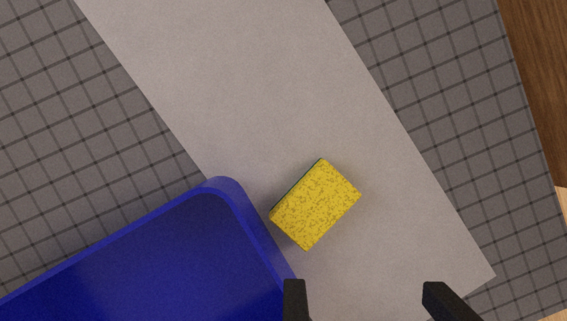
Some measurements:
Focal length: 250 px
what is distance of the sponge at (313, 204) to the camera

Roughly 25.8 cm.

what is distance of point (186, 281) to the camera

Roughly 28.7 cm.

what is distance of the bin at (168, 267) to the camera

Roughly 28.5 cm.

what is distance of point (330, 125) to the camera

Roughly 27.4 cm.

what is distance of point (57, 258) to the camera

Roughly 28.5 cm.

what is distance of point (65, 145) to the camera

Roughly 27.1 cm.

